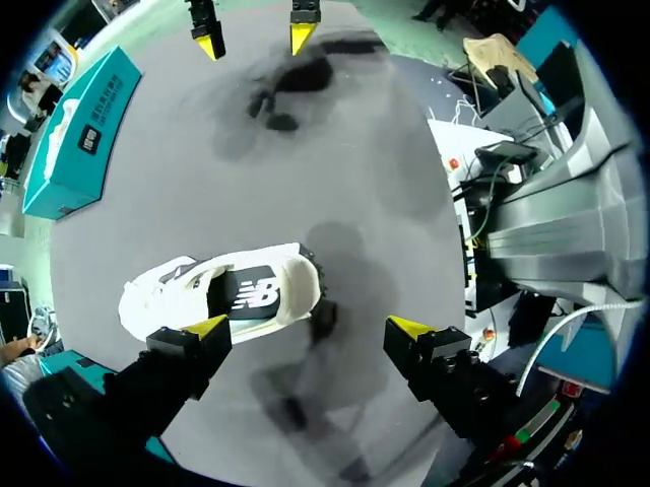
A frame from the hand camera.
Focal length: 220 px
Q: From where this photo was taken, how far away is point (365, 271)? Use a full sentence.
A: The estimated depth of point (365, 271) from the camera is 10.5 in.
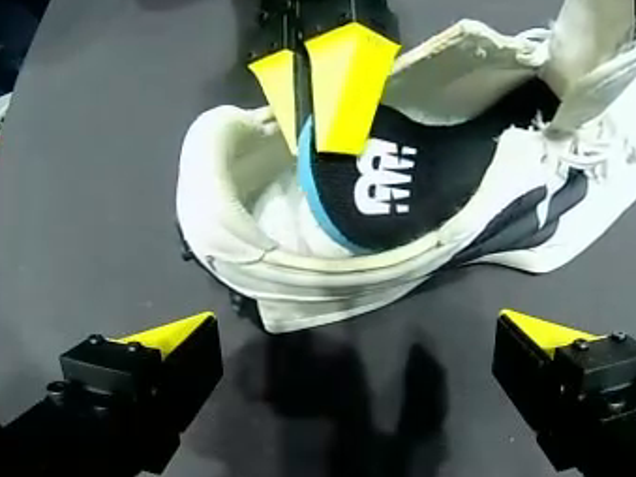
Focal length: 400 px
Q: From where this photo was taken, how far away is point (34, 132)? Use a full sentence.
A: The estimated depth of point (34, 132) from the camera is 10.3 in.
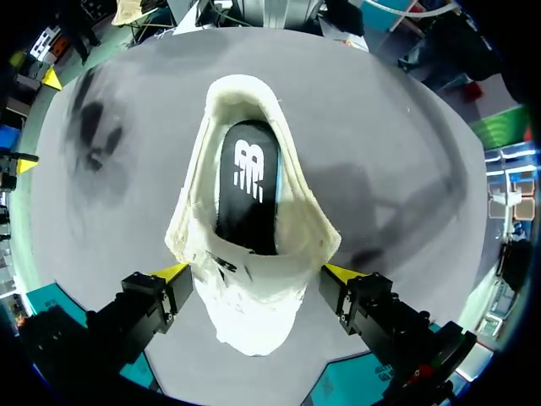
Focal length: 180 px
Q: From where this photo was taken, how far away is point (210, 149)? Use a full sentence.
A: The estimated depth of point (210, 149) from the camera is 5.4 in.
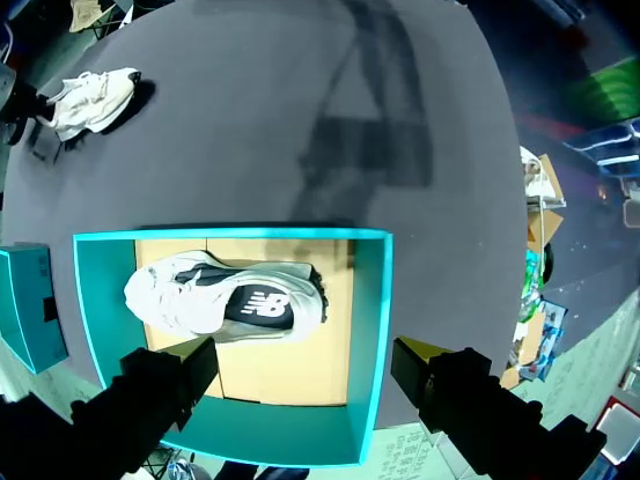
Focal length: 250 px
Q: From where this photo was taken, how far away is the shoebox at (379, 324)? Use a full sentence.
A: The estimated depth of the shoebox at (379, 324) from the camera is 8.4 in.
